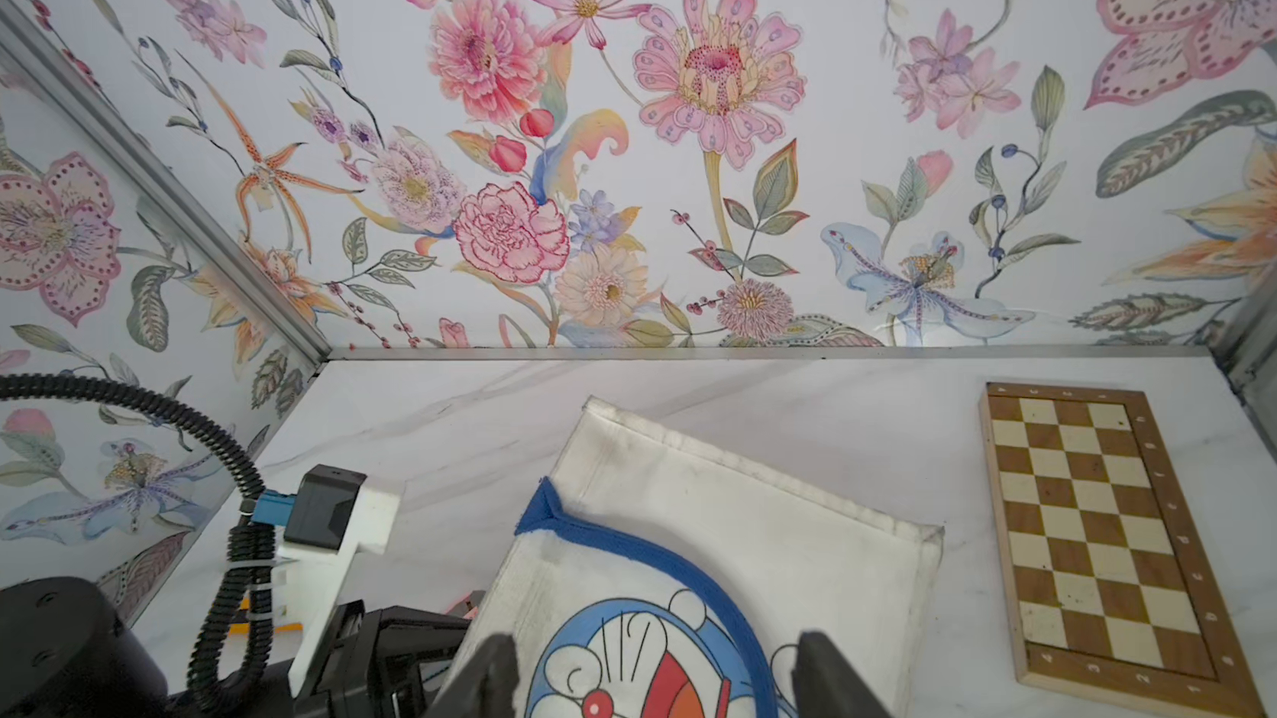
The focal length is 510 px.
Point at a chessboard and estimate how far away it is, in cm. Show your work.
Location: (1103, 545)
Edges: (1099, 389), (1143, 709)
Size in pixels = √((1143 − 1099)² + (709 − 389)²) = 323 px
Actual size ≈ 24.2 cm
Depth = focal length × actual size / size in pixels = 510 × 24.2 / 323 = 38.2 cm
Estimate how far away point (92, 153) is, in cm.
60.1
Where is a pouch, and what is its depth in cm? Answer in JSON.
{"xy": [730, 505], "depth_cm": 27.6}
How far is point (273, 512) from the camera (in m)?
0.238
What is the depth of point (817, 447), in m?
0.529
